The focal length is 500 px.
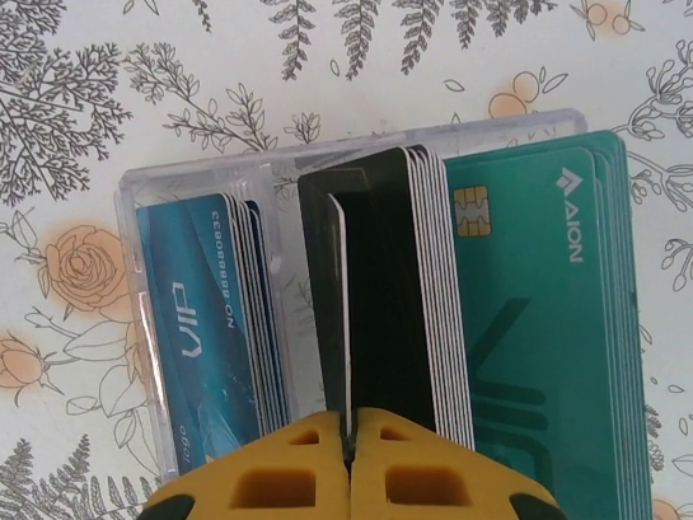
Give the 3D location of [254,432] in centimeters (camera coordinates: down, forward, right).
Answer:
(4.0, 11.6, -2.1)

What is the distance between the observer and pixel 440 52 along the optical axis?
0.161m

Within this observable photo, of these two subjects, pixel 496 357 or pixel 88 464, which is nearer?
pixel 496 357

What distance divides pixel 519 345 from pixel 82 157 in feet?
0.454

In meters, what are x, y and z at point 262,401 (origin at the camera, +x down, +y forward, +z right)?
(0.032, 0.114, -0.019)

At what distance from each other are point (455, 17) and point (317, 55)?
47 mm

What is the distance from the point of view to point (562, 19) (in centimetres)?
16.3

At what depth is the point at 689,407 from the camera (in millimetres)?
179

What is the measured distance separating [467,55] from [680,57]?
7.4cm

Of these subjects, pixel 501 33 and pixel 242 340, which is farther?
pixel 501 33

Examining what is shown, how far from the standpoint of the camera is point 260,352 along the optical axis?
0.373 ft

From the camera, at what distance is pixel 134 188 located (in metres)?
0.157

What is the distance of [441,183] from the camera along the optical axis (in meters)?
0.095

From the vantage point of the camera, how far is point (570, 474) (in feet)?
0.351

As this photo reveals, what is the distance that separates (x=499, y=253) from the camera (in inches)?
4.30

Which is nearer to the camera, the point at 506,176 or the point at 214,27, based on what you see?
the point at 506,176

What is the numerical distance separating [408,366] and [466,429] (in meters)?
0.017
